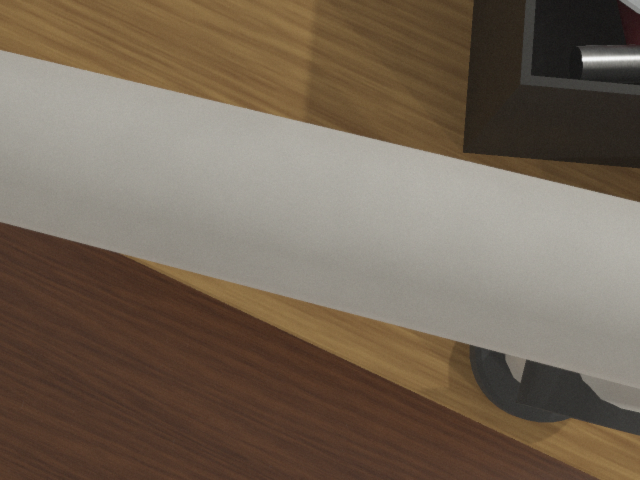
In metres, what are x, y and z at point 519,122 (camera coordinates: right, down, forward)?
(0.137, -0.081, 0.741)

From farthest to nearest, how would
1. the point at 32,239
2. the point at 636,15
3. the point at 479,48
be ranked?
the point at 32,239 → the point at 479,48 → the point at 636,15

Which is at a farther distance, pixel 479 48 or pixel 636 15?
pixel 479 48

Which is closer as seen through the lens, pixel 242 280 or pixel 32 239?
pixel 242 280

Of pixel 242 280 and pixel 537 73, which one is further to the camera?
pixel 537 73

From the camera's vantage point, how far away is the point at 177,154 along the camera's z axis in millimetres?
360

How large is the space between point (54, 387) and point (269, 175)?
1277 millimetres

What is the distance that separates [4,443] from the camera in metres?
1.546

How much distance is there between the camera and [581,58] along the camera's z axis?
2.462 ft

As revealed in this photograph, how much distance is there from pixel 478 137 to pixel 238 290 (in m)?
0.221

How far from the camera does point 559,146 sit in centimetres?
80.7

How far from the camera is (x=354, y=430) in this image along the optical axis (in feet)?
5.118

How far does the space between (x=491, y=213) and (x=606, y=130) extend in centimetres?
42.5

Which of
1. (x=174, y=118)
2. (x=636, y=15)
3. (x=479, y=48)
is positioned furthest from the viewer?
(x=479, y=48)

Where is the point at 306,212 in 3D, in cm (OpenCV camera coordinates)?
(-0.4, -0.9, 35.3)

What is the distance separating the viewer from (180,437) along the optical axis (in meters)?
1.553

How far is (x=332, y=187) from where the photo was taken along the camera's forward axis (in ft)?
1.157

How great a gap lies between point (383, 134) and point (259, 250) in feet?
1.691

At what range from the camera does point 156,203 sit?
36.1 cm

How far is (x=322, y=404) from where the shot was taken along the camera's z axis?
1.563m

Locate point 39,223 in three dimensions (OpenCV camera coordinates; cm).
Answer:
(-10.0, -0.6, 38.2)

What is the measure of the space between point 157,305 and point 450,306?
125.4 cm

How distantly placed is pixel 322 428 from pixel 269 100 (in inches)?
31.40
